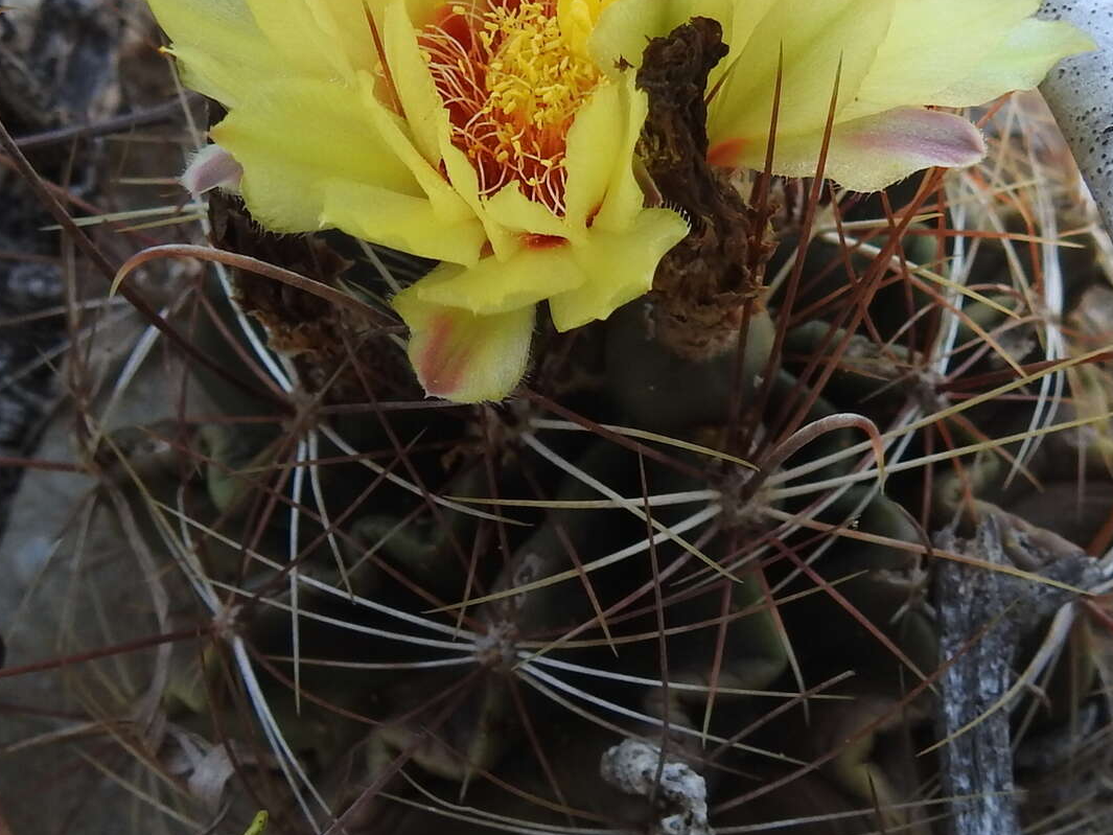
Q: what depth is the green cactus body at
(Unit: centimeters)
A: Close to 17.6 cm.
